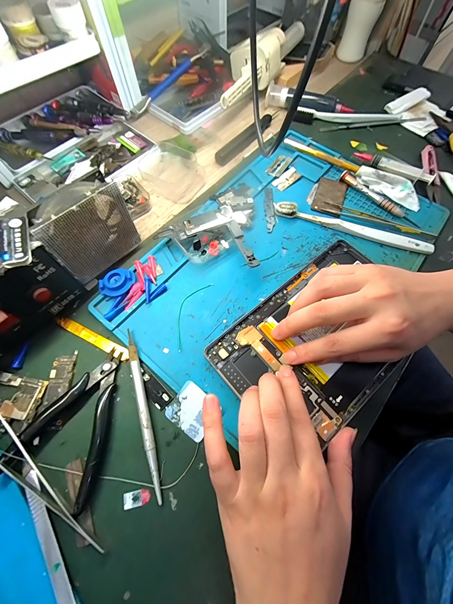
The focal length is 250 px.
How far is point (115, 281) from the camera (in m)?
0.258
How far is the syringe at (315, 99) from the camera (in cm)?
38.8
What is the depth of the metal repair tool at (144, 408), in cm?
21.8
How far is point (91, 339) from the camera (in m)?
0.244
